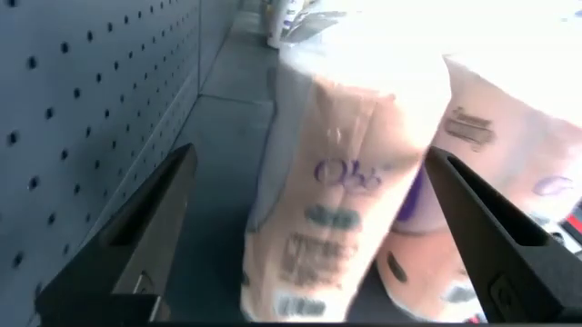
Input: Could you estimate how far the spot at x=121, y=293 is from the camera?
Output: 66 mm
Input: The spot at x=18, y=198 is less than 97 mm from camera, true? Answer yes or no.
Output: no
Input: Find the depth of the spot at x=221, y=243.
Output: 268 mm
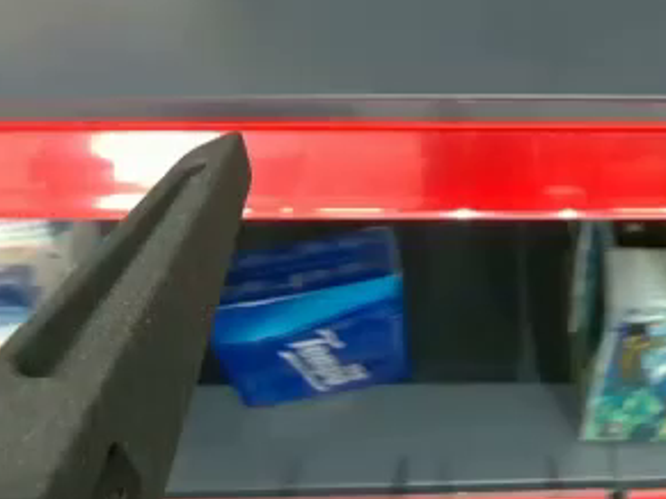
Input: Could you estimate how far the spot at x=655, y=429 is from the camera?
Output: 574 mm
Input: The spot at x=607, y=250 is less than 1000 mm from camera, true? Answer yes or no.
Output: yes
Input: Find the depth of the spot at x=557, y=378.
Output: 648 mm
